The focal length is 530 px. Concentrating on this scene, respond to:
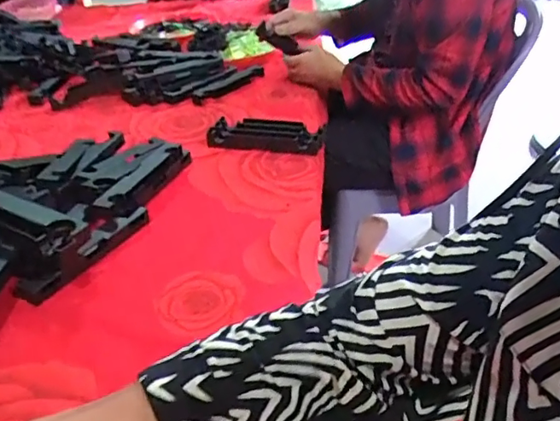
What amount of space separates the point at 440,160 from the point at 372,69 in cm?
24.4

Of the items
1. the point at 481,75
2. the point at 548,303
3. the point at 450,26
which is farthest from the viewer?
the point at 481,75

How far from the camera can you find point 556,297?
249 millimetres

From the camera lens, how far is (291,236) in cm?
73.4

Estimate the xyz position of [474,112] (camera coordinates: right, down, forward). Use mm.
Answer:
(382, -193, 1049)

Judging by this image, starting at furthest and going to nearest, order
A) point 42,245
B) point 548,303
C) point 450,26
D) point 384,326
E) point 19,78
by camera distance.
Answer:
point 19,78 > point 450,26 > point 42,245 > point 384,326 > point 548,303

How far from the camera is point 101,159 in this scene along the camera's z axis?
832mm

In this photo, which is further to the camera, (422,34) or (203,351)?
(422,34)

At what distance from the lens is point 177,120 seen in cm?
107.4

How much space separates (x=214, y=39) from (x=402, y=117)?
511mm

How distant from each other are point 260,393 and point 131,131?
2.552ft

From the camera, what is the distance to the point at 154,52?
1.223 m

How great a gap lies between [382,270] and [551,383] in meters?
0.127

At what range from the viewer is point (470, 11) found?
0.921 m

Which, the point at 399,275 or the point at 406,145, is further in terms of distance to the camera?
the point at 406,145

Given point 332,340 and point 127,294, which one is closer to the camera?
point 332,340

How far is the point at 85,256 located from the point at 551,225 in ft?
1.852

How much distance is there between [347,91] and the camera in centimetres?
110.2

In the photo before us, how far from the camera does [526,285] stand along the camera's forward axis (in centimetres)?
25.6

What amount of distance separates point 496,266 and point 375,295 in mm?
78

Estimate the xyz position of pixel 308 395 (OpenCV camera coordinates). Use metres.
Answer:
(0.019, 0.121, 0.348)

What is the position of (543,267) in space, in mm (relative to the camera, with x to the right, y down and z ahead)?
(125, 27, 253)

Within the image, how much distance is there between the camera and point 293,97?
109.4 cm
